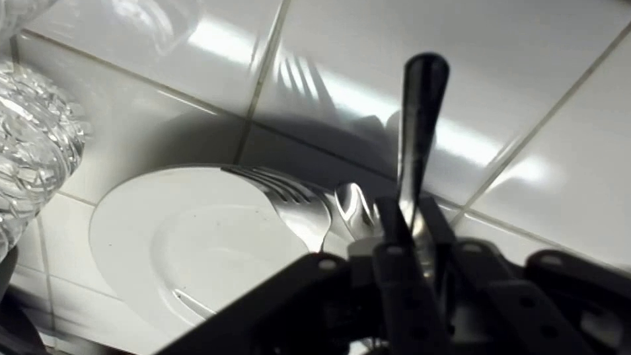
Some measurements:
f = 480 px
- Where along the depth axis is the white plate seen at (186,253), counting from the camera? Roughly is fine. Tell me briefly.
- 289mm, roughly.
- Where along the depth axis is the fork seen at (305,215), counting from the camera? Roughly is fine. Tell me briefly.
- 219mm, roughly.
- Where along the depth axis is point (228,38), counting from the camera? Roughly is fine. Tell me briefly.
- 193mm, roughly.
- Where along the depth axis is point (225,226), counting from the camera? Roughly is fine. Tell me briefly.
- 264mm, roughly.
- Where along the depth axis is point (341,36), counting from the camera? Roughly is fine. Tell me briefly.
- 182mm, roughly.
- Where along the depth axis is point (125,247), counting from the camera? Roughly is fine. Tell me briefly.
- 282mm, roughly.
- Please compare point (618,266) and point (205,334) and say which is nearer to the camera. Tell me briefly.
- The nearer one is point (205,334).
